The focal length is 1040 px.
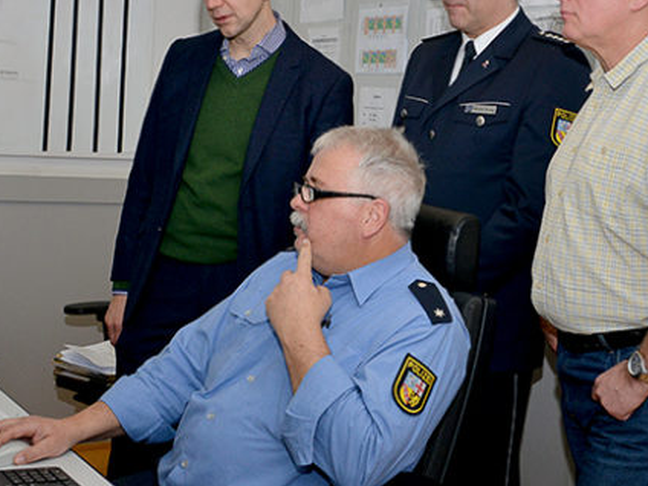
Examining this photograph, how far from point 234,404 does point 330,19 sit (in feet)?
6.81

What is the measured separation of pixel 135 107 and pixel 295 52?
1534mm

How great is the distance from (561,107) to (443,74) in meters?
0.37

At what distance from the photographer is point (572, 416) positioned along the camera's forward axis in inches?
83.4

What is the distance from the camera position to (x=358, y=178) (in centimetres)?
176

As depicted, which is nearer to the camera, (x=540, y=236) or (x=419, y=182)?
(x=419, y=182)

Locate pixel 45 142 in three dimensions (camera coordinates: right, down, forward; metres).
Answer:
(-1.02, -0.37, 3.82)

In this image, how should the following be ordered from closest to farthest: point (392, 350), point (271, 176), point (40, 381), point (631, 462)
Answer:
1. point (392, 350)
2. point (631, 462)
3. point (271, 176)
4. point (40, 381)

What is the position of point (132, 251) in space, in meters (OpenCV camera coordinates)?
(-0.51, 0.02, 2.76)

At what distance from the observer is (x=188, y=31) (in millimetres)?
4057

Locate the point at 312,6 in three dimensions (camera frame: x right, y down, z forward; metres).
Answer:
(-0.04, -0.83, 3.64)

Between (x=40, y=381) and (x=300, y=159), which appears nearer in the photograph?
(x=300, y=159)

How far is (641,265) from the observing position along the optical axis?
1955 millimetres

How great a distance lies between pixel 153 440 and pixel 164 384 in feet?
0.34

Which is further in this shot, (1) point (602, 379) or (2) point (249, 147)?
(2) point (249, 147)

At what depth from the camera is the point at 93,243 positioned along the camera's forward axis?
152 inches

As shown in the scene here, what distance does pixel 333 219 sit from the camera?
1.77 m

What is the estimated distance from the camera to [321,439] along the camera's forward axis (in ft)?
5.20

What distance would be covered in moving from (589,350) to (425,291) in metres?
0.49

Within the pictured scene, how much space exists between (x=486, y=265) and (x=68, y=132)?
2.07 meters

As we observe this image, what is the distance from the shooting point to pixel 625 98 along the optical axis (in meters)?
1.99

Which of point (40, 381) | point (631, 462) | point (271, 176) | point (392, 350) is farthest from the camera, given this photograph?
point (40, 381)

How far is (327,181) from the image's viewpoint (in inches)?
69.7
